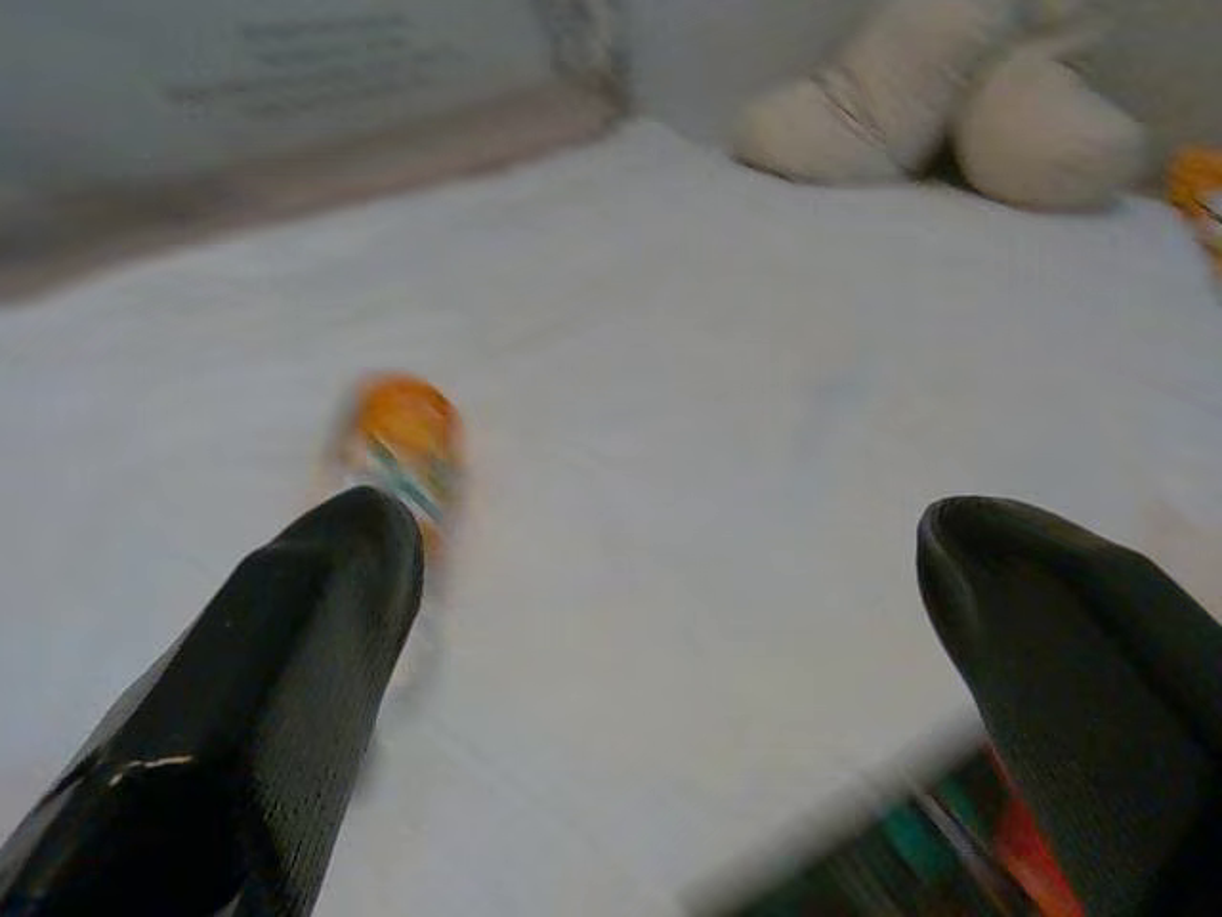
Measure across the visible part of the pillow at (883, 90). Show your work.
Actual span ≈ 16.6 cm
Endpoints: (849, 44), (931, 155)
Span in pixels = √((931 - 849)² + (155 - 44)²) = 138 px
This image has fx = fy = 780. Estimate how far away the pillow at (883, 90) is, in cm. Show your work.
Distance from the camera = focal length × actual span / span in pixels = 780 × 16.6 / 138 = 93.8 cm
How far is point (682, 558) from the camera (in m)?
0.358
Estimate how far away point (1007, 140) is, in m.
0.853
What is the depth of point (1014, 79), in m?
0.852
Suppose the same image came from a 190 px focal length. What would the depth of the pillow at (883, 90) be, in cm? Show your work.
Distance from the camera = focal length × actual span / span in pixels = 190 × 16.6 / 138 = 22.9 cm
